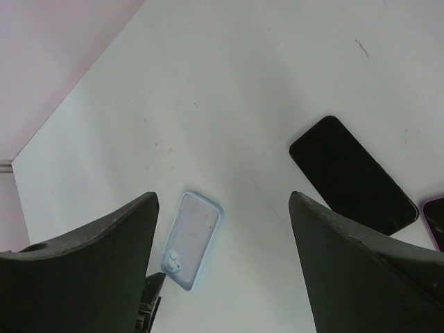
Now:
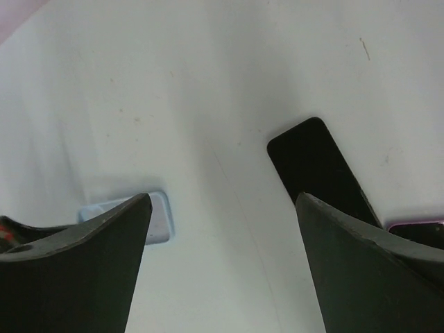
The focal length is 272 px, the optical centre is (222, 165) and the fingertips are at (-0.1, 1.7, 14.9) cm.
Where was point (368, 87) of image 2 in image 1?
[372, 80]
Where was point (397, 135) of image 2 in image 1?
[410, 117]
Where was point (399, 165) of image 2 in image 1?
[419, 143]
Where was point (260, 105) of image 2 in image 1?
[276, 115]
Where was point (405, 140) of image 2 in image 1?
[419, 119]
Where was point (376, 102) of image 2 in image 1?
[383, 91]
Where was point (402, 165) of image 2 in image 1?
[422, 143]
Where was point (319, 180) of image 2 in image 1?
[343, 172]
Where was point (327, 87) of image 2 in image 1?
[334, 86]
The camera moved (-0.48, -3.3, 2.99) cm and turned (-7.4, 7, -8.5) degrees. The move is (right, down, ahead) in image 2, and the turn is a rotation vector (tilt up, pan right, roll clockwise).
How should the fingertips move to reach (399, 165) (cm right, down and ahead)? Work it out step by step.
In image 1: (419, 143)
Lens distortion: small
With the camera's turn undone = (419, 143) rotated by (7.4, -7, 8.5) degrees = (378, 136)
Parallax in y = 136 − 165 = -29 px
Pixels from centre = 136 − 165 = -29 px
Depth = (focal length × move down − pixels from centre × move ahead) ÷ parallax = (272 × (-3.3) − (-29) × 2.99) ÷ (-29) = (-897.6 − (-86.71)) ÷ (-29) = -810.89 ÷ (-29) = 28.0 cm
Right of the camera ≈ 18.7 cm
Down from the camera ≈ 0.0 cm
Offset = (right, down, depth) − fingertips = (18.7, 0.0, 28.0) − (-0.1, 1.7, 14.9) = (18.8, -1.7, 13.1) cm
Between the fingers? no
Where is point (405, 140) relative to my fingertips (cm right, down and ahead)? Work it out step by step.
In image 1: (419, 119)
Lens distortion: small
With the camera's turn undone = (419, 119) rotated by (7.4, -7, 8.5) degrees = (383, 113)
Parallax in y = 113 − 140 = -27 px
Pixels from centre = 113 − 165 = -52 px
Depth = (focal length × move down − pixels from centre × move ahead) ÷ parallax = (272 × (-3.3) − (-52) × 2.99) ÷ (-27) = (-897.6 − (-155.48)) ÷ (-27) = -742.12 ÷ (-27) = 27.5 cm
Right of the camera ≈ 18.9 cm
Down from the camera ≈ -2.6 cm
Offset = (right, down, depth) − fingertips = (18.9, -2.6, 27.5) − (-0.1, 1.7, 14.9) = (19.0, -4.3, 12.6) cm
Between the fingers? no
